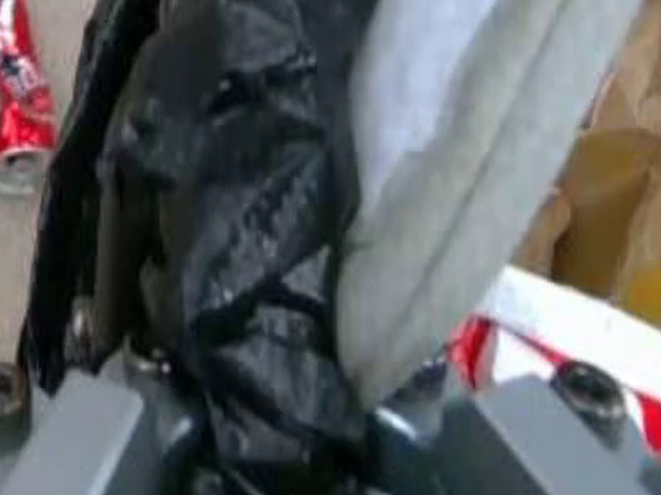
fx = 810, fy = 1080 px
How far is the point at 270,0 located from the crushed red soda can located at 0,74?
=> Approx. 50.3 cm.
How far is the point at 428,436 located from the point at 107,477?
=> Approx. 3.8 cm.
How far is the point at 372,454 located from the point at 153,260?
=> Approx. 3.2 cm.
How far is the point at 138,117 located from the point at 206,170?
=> Approx. 1.2 cm.
